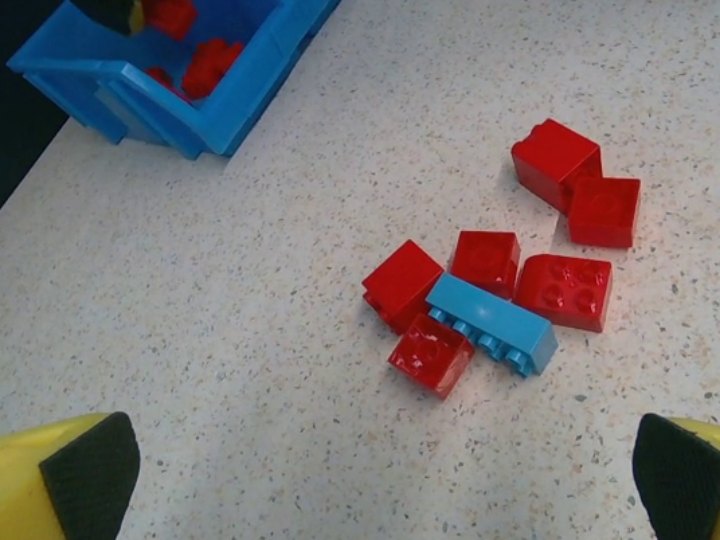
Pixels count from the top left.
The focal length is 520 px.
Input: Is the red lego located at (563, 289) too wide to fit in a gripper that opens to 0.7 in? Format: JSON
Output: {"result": true}
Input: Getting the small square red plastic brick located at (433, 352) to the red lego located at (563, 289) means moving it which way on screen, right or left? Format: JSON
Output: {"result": "right"}
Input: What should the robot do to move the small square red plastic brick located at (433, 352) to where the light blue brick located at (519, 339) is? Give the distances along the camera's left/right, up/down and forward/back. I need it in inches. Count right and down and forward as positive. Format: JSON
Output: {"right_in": 1.5, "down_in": -0.4, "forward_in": -0.9}
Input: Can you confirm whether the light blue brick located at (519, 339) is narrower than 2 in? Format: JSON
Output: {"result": true}
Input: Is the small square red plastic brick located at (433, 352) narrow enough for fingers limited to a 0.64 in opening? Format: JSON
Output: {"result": false}
